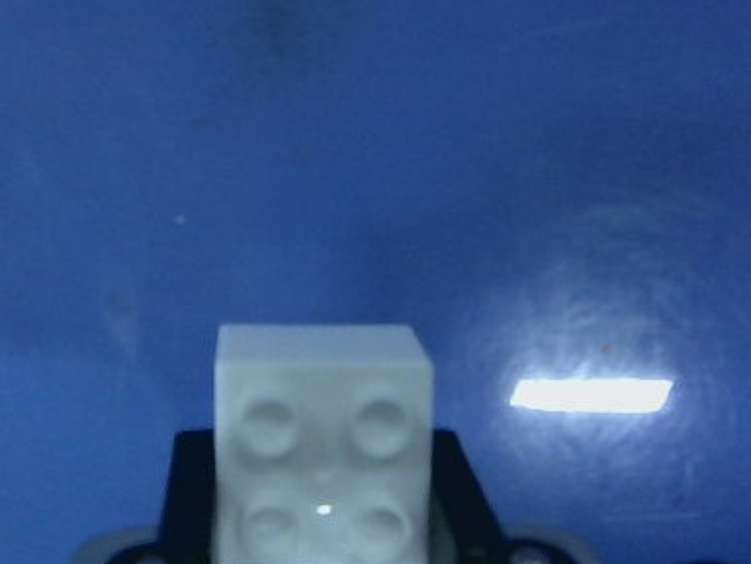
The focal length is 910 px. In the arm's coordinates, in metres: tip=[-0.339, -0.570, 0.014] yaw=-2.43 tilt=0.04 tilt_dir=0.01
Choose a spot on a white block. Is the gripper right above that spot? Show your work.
White block: pixel (319, 404)
Spot straight below the gripper: (323, 478)
Error right in the picture: about 0.000 m
Error up in the picture: about 0.023 m
Picture right, in the arm's axes = (cos(yaw), sin(yaw)) = (cos(-2.43), sin(-2.43)) = (-0.757, -0.653)
Picture up, in the arm's axes = (-sin(yaw), cos(yaw)) = (0.653, -0.757)
Move = error right * picture right + error up * picture up = 0.000 * (-0.757, -0.653) + 0.023 * (0.653, -0.757) = (0.015, -0.017) m
Goal = tip + move = (-0.339, -0.570) + (0.015, -0.017) = (-0.324, -0.587) m
Distance to move = sqrt(0.015^2 + (-0.017)^2) = 0.023 m
Lined up (within 0.02 m)? 0.023 >= 0.02, so no
